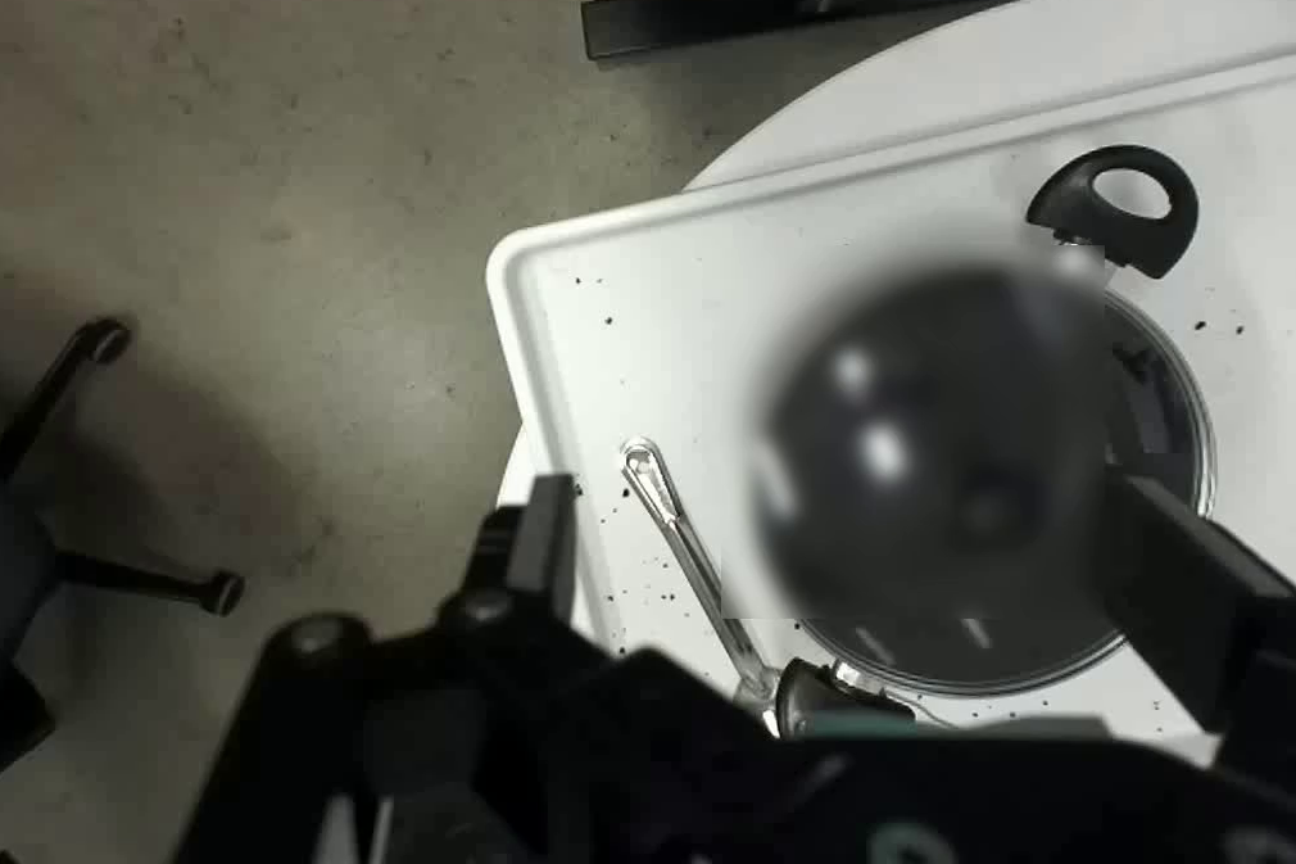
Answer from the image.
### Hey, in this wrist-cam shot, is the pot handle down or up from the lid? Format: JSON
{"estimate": "up"}

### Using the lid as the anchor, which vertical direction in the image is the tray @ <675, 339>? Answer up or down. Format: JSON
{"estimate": "up"}

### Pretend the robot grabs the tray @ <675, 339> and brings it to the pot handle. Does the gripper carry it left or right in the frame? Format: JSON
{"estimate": "right"}

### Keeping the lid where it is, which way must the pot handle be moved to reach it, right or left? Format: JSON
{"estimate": "left"}

